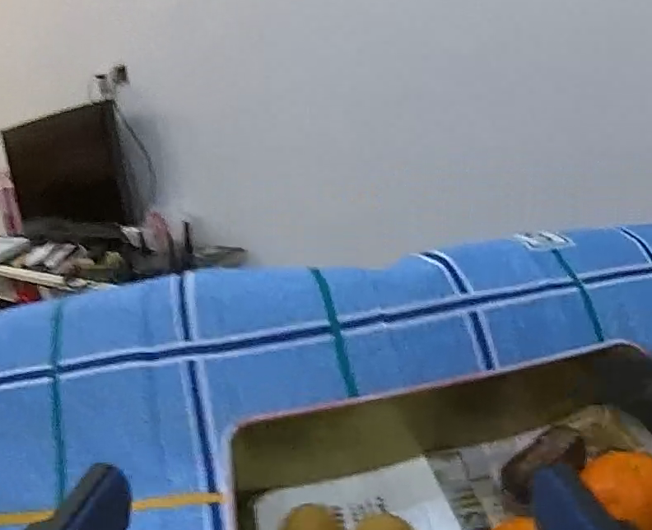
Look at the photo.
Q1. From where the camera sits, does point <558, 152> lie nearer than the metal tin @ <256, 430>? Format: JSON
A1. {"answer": false}

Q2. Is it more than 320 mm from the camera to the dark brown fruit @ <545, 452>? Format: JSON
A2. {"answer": false}

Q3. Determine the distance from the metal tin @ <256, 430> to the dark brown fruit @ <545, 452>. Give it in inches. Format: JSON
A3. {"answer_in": 4.6}

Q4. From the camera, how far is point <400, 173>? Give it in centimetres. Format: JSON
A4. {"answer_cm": 127.3}

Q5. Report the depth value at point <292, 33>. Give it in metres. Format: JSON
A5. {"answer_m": 1.268}

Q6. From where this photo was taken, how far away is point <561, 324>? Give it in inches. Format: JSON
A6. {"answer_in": 10.7}

